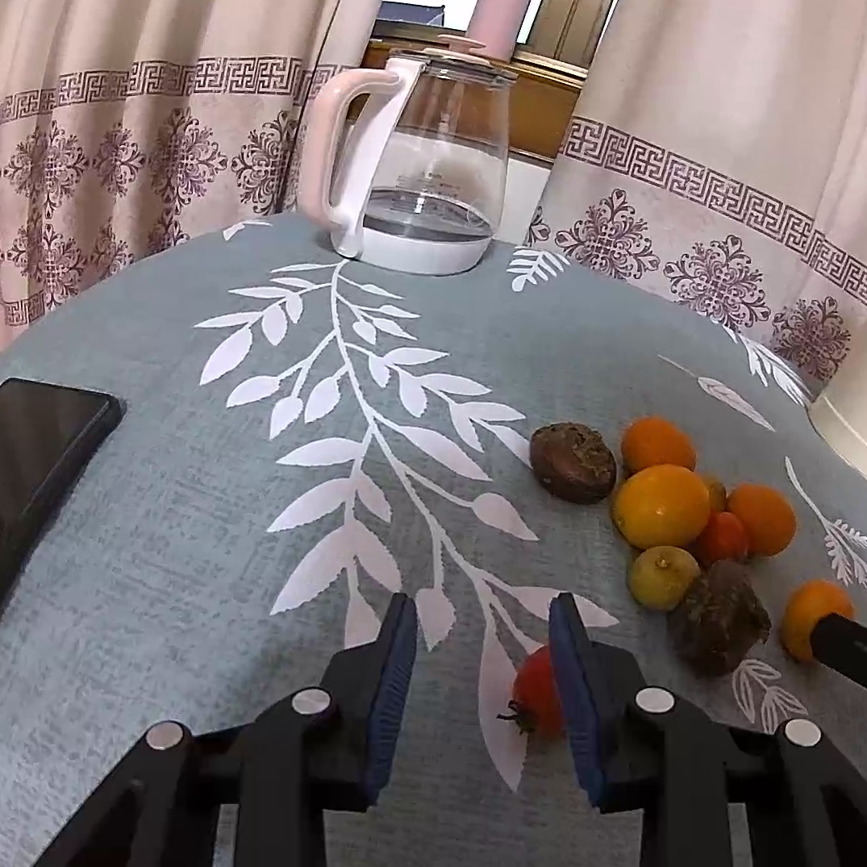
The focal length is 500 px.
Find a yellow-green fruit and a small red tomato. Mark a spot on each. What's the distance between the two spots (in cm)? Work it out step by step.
Yellow-green fruit: pixel (664, 576), depth ≈ 17.5 cm
Small red tomato: pixel (537, 693), depth ≈ 12.8 cm
Difference across the image ≈ 5.8 cm
Depth difference = 17.5 - 12.8 = 4.7 cm
Total distance = √(difference across the image² + depth difference²) = √(5.8² + 4.7²) = 7.5 cm
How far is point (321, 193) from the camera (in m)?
0.30
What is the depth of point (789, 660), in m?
0.18
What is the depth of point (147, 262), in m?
0.26
